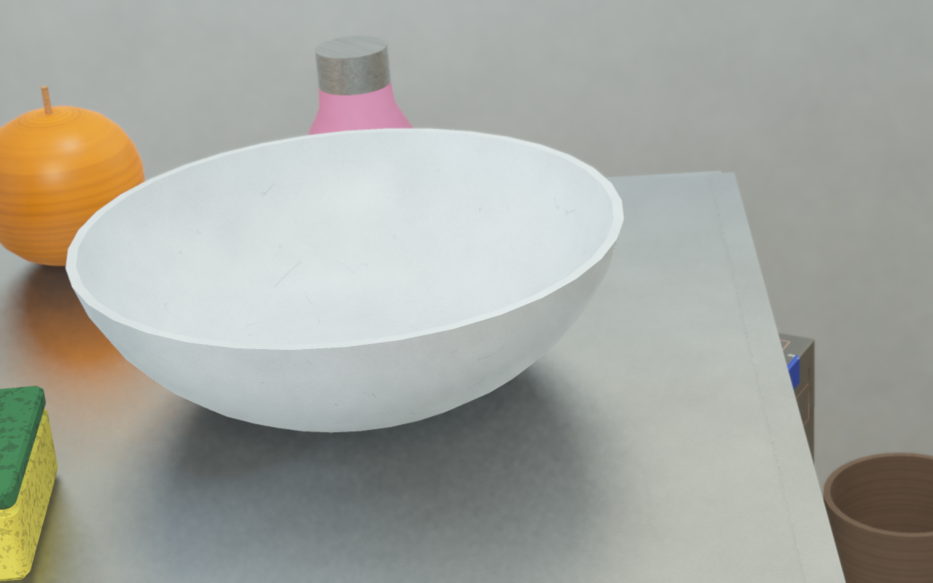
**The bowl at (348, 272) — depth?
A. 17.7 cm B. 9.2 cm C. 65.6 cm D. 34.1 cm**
C.

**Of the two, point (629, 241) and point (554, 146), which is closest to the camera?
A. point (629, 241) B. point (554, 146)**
A.

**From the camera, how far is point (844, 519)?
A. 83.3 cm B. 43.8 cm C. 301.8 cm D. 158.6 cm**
A.

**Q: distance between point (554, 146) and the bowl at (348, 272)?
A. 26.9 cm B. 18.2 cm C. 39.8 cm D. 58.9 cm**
D.

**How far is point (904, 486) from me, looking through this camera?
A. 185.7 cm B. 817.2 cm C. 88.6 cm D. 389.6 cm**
C.

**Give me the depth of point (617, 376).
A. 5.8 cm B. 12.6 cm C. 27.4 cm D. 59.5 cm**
D.

